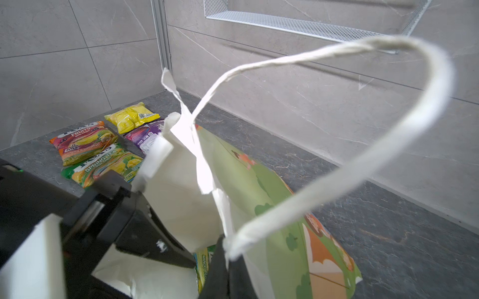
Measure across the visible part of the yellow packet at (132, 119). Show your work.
True size ≈ 7.0 cm
Opposite edges: (128, 106), (136, 127)
Apparent size = √((136 − 128)² + (127 − 106)²) = 22 px
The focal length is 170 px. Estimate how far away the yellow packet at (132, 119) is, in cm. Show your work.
Distance = focal length × true size ÷ apparent size = 170 × 7.0 ÷ 22 = 54.1 cm
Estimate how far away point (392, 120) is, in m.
0.399
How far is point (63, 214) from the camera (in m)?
0.102
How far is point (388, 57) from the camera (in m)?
0.358
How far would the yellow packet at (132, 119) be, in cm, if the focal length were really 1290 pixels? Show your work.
Distance = focal length × true size ÷ apparent size = 1290 × 7.0 ÷ 22 = 410.5 cm
